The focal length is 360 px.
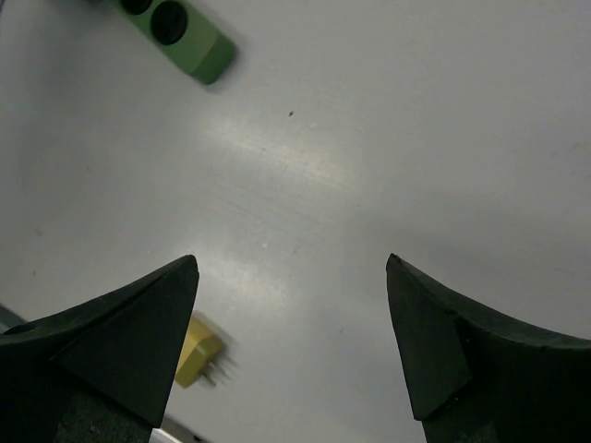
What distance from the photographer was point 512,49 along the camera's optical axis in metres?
0.27

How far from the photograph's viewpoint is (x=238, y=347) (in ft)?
1.00

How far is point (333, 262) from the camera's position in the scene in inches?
11.52

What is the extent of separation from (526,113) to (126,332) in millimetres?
297

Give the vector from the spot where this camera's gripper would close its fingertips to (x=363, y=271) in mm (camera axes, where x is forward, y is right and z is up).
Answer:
(138, 53, -23)

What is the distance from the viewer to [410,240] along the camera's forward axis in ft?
0.92

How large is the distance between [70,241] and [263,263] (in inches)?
7.82

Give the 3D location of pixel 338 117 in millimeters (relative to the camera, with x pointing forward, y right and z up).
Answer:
(299, 29, 84)

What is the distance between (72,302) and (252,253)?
0.19 m

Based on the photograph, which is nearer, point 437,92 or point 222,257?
point 437,92

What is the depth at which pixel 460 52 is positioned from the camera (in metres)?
0.28

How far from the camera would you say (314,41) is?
30.8cm

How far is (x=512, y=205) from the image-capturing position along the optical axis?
0.27 m

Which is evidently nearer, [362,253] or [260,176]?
[362,253]

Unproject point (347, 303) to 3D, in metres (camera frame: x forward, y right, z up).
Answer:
(0.288, 0.036, -0.066)

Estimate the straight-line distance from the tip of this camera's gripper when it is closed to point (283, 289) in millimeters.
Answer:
157

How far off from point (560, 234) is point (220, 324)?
0.27 metres

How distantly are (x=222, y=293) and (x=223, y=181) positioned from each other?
0.318 feet

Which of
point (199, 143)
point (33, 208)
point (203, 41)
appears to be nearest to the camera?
point (203, 41)

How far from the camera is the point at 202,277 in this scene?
1.039 ft

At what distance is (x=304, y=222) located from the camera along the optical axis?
0.30 metres

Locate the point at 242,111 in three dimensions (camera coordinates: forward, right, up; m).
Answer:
(0.318, -0.053, 0.095)

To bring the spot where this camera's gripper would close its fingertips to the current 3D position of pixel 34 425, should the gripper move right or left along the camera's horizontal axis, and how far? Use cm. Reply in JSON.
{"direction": "left", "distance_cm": 4.3}

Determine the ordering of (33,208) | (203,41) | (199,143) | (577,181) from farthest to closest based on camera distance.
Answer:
1. (33,208)
2. (199,143)
3. (203,41)
4. (577,181)

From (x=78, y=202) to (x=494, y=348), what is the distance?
38.3 centimetres

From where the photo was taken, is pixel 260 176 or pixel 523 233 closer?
pixel 523 233

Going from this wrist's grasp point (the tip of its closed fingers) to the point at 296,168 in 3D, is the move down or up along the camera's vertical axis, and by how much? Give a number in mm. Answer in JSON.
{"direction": "up", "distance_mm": 61}
